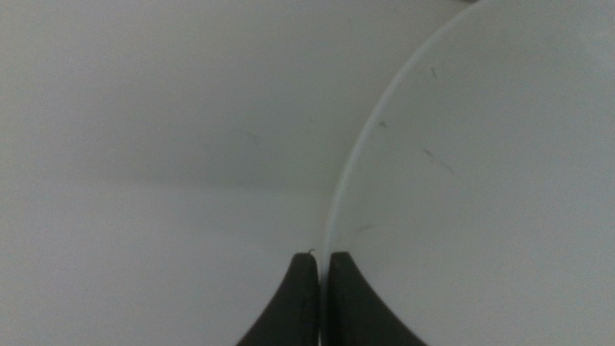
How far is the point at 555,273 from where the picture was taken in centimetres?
16.6

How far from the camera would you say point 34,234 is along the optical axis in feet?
0.40

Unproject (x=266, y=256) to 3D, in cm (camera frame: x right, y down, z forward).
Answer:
(-1.3, 2.7, 14.4)

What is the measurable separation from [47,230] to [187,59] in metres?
0.06

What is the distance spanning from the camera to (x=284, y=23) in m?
0.14

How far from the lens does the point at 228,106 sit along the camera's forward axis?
0.454 feet

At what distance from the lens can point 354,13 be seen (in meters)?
0.15

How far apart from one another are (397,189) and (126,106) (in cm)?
8.8

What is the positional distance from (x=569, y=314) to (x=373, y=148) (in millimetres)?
104

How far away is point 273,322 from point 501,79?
0.398 feet

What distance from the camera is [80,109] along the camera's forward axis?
12.5 centimetres

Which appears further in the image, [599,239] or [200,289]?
[599,239]

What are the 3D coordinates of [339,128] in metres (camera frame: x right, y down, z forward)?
(0.011, -0.015, 0.151)

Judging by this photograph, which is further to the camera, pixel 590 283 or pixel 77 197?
pixel 590 283

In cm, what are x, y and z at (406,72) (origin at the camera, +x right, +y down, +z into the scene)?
(3.4, -3.4, 15.1)

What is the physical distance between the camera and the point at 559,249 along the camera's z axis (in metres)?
0.17

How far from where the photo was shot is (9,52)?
0.12m

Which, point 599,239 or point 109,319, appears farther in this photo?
point 599,239

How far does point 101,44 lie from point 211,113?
35 millimetres

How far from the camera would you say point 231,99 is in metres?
0.14

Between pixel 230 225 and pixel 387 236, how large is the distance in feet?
0.17
